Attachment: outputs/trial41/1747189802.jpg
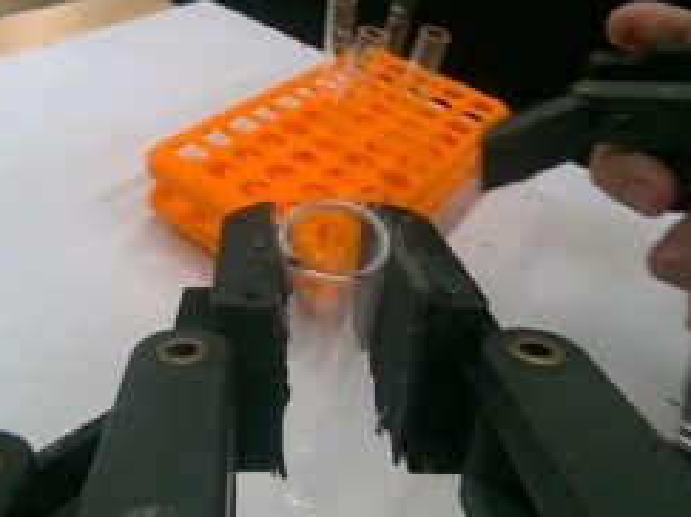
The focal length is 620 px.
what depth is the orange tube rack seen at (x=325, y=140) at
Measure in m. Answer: About 0.358 m.
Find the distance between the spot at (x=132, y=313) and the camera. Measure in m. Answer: Approximately 0.288 m.
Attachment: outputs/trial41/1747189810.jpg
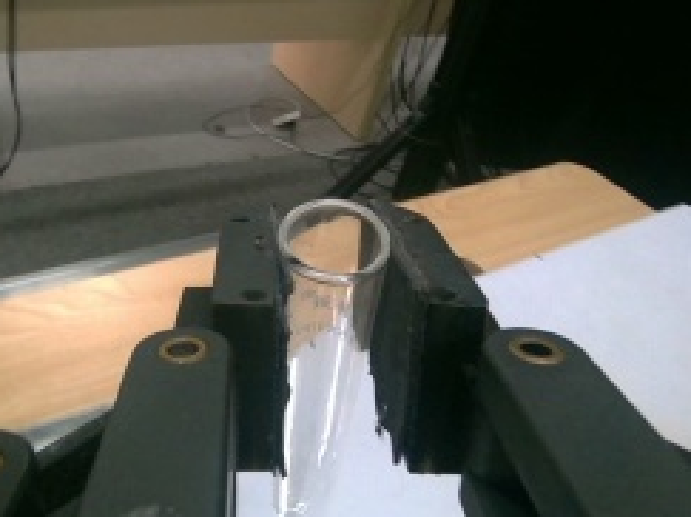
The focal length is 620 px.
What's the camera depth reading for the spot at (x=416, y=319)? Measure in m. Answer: Looks like 0.084 m.
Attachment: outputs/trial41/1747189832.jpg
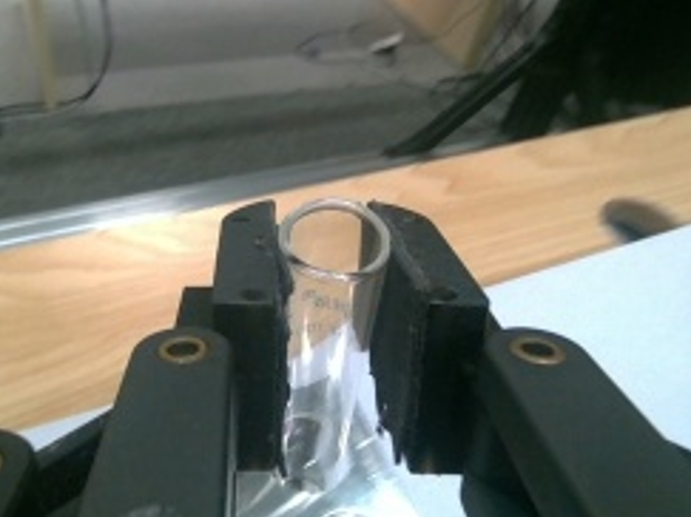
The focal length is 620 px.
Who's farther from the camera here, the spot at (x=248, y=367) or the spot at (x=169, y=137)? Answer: The spot at (x=169, y=137) is farther.
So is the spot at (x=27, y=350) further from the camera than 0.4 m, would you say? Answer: Nope
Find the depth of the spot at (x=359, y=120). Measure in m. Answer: The depth is 1.580 m.
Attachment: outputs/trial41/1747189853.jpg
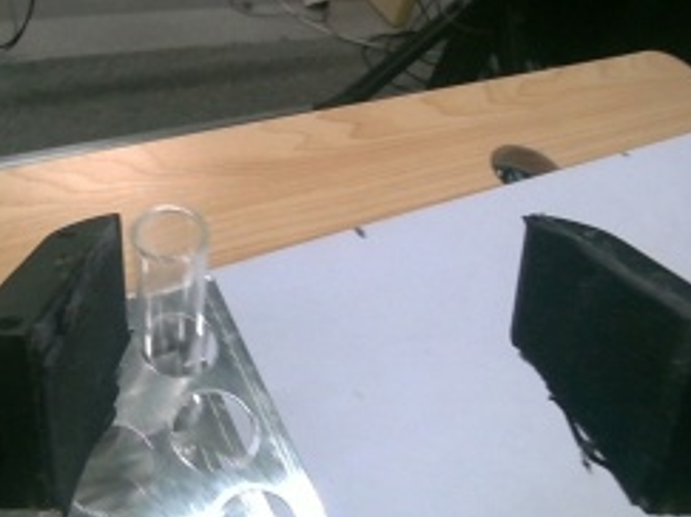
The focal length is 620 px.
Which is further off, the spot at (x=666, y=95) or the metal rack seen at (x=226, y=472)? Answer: The spot at (x=666, y=95).
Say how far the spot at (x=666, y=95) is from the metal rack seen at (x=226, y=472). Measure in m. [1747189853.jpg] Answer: About 0.492 m, straight-line.
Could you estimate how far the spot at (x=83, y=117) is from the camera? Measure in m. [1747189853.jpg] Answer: The depth is 1.263 m.
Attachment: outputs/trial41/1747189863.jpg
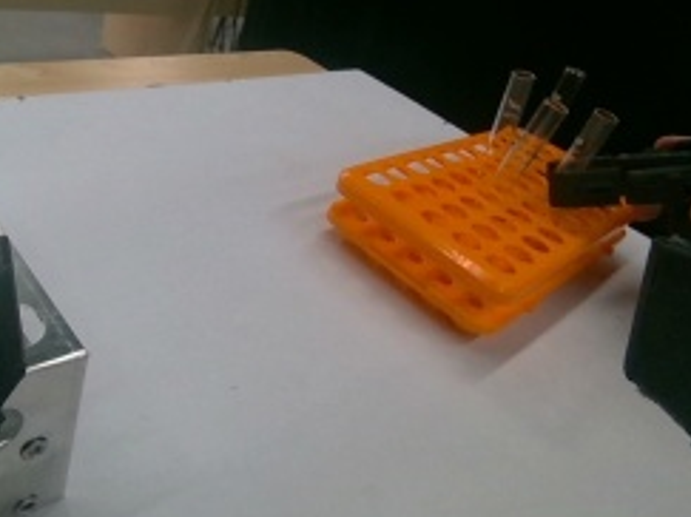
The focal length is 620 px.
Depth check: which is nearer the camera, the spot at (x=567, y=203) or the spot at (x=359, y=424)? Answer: The spot at (x=359, y=424), I think.
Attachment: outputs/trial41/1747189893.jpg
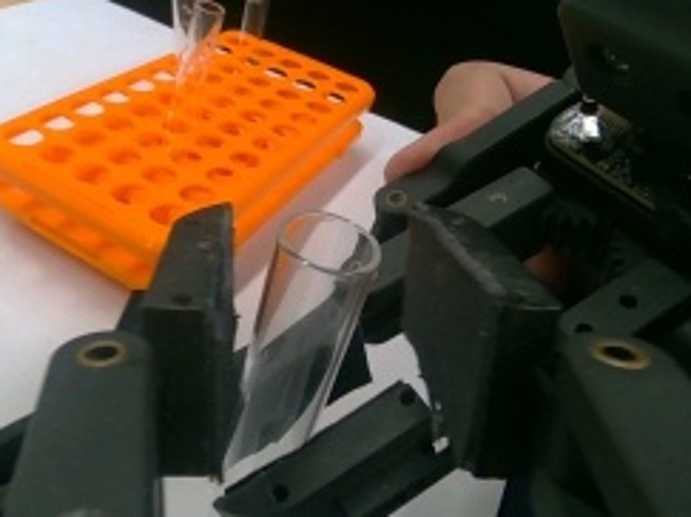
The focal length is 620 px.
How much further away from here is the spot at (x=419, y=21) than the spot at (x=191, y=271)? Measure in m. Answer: Just about 0.949 m.
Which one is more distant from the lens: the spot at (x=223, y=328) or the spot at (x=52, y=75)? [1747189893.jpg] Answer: The spot at (x=52, y=75) sits farther back.
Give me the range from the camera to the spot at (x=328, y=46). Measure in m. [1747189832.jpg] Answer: 1.813 m from the camera.
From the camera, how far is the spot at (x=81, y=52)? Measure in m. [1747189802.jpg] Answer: The depth is 0.469 m.
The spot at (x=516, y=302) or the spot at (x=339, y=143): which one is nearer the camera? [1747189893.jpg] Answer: Closer: the spot at (x=516, y=302)
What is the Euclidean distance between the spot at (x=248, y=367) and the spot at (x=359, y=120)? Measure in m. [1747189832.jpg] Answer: Around 1.542 m, point to point.
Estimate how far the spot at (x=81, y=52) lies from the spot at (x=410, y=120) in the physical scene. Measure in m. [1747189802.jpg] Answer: Just about 0.274 m.
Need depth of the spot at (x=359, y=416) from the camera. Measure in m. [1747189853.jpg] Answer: I'd estimate 0.231 m.
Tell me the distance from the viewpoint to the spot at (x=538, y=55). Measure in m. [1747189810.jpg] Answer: It's 1.369 m away.
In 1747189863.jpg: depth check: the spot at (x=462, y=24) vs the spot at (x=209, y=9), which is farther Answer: Farther: the spot at (x=209, y=9)
